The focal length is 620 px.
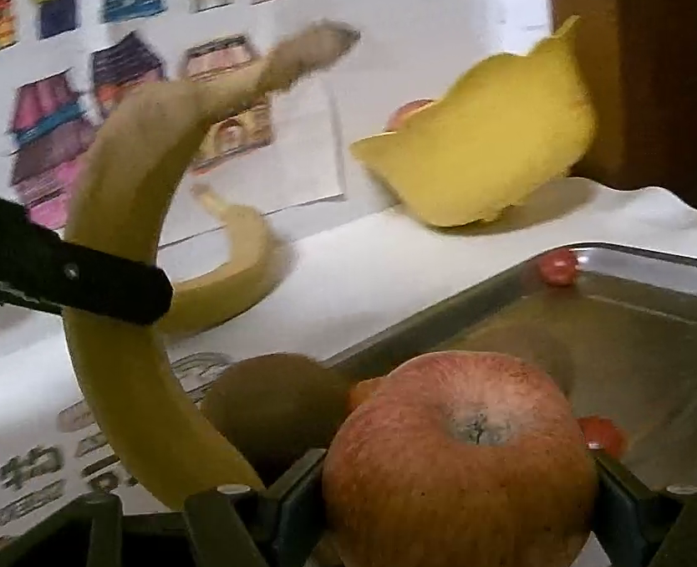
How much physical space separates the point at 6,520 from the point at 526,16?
624 millimetres

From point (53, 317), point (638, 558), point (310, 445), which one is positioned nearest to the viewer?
point (638, 558)

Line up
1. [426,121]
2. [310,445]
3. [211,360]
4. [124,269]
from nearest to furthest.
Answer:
[124,269] < [310,445] < [211,360] < [426,121]

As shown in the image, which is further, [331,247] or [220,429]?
[331,247]

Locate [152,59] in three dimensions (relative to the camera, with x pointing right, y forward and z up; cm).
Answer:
(-15.7, 44.8, 17.1)

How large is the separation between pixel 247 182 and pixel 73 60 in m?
0.182

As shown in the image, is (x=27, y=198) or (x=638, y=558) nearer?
(x=638, y=558)

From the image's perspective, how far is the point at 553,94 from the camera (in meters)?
0.417

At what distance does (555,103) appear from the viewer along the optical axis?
1.370 feet

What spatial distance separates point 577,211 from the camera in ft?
1.665

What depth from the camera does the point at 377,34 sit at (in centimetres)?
54.9

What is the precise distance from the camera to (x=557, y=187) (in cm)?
56.9

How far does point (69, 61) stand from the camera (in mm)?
413

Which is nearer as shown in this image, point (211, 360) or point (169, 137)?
point (169, 137)

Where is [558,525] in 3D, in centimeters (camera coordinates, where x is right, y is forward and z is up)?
(3.5, 9.6, -4.1)

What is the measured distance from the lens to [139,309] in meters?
0.183

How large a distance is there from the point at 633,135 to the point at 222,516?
595 mm

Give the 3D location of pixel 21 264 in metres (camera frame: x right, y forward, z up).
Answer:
(-0.081, 0.138, 0.005)

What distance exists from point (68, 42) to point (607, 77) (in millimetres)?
474

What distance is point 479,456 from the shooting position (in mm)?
101

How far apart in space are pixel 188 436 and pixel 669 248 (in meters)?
0.361

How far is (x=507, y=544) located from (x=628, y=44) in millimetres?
567

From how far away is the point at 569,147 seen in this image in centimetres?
43.0
